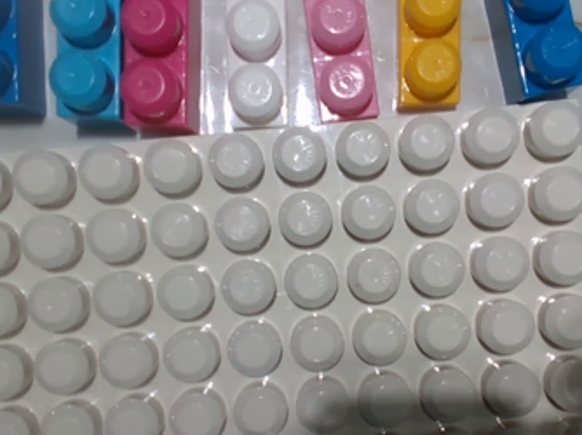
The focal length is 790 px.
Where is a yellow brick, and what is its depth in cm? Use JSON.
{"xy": [431, 66], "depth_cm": 38.8}
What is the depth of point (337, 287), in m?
0.399
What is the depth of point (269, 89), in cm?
39.1
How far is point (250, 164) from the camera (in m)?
0.386
